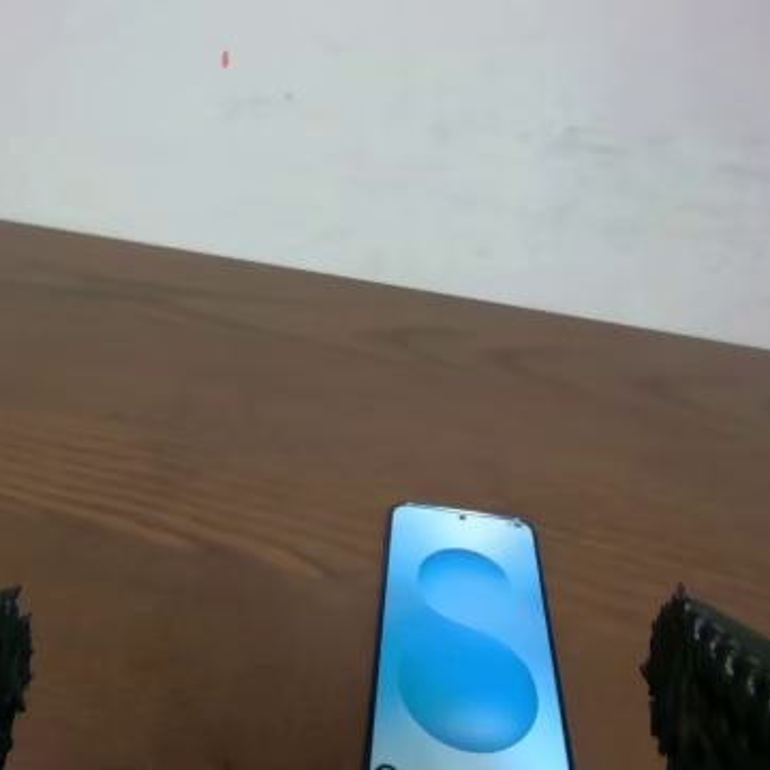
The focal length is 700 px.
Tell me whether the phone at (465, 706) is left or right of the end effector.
Right!
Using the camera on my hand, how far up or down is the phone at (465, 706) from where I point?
15.4 centimeters down.
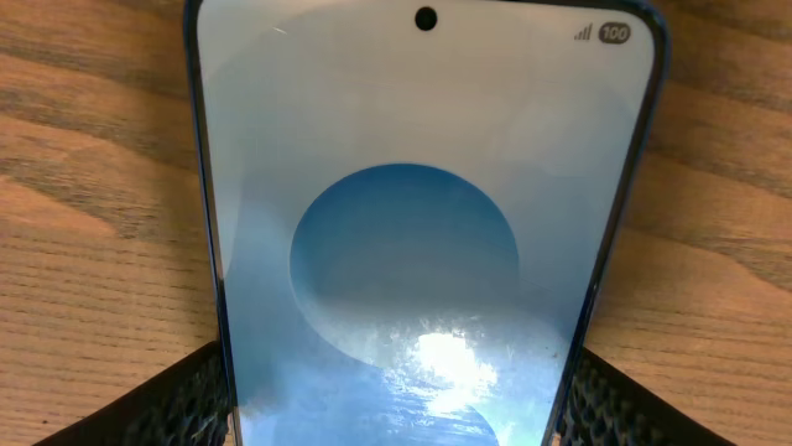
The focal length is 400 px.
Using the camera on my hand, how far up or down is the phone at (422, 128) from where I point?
5.7 centimeters up.
